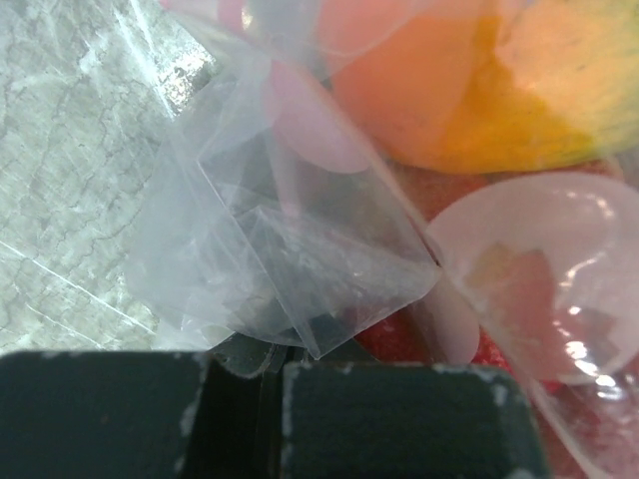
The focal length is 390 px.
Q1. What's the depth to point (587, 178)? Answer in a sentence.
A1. Point (587, 178) sits 10.6 cm from the camera.

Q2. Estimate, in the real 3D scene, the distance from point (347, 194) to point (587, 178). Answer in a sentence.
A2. Measured point to point, point (347, 194) and point (587, 178) are 6.6 cm apart.

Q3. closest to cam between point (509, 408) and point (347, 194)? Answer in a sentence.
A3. The nearer to the camera, of point (509, 408) and point (347, 194), is point (509, 408).

